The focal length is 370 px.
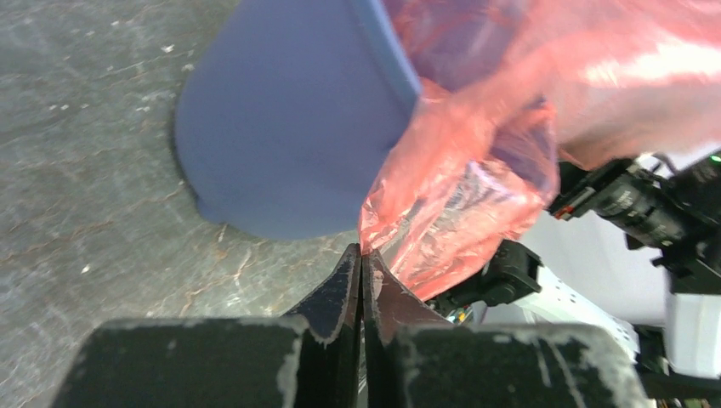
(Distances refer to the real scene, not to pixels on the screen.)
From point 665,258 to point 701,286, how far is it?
0.043 meters

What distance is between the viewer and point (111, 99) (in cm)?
31.8

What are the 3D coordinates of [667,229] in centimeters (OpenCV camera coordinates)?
(31.4, 2.5, 37.8)

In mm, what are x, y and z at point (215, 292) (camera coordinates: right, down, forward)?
(-141, 82, 343)

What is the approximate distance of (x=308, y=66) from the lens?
18.0cm

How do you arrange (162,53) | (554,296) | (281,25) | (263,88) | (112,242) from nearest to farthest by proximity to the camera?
(281,25)
(263,88)
(112,242)
(162,53)
(554,296)

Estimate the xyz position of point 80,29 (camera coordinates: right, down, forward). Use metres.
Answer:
(-0.246, -0.151, 0.313)

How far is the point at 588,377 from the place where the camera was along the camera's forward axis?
0.030 meters

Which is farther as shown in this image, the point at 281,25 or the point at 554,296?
the point at 554,296

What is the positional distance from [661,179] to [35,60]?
577 millimetres

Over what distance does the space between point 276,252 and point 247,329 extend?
0.381m

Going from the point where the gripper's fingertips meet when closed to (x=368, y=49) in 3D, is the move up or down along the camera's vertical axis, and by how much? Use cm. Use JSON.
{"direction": "up", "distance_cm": 8.3}

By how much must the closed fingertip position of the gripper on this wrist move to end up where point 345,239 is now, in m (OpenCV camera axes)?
(-0.025, 0.026, 0.332)

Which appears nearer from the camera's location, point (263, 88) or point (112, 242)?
point (263, 88)

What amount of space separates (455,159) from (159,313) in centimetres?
27.9

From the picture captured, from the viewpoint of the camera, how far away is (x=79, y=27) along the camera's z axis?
0.313 m

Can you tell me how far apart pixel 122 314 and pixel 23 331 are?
0.184 feet

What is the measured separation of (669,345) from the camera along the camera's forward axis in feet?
1.648

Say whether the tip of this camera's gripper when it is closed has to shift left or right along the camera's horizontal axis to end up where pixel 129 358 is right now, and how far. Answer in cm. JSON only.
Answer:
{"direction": "left", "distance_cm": 1.9}

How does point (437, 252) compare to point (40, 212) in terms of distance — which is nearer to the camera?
point (437, 252)

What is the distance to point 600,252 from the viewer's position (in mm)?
749

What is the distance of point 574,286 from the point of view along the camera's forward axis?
0.798 metres

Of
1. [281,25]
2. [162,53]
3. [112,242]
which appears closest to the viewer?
[281,25]

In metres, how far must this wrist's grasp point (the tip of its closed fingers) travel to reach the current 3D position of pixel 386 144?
0.059

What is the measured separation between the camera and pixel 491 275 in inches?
20.63

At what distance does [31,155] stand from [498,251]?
526 millimetres

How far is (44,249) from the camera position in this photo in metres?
0.262
